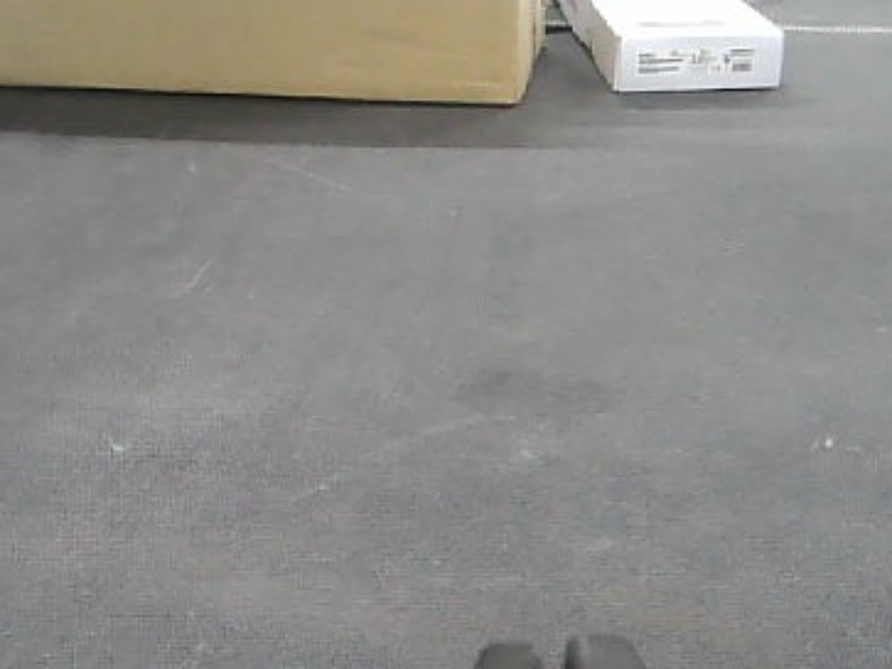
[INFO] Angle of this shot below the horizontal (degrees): 24
